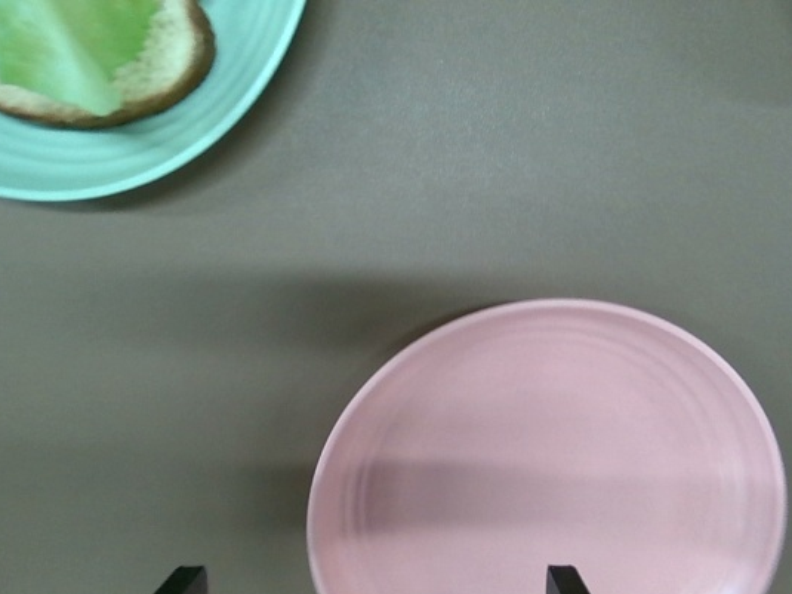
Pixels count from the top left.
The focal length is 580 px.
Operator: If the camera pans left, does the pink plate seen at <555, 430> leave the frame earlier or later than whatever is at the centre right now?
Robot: Earlier
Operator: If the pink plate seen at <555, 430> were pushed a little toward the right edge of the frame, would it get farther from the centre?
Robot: Yes
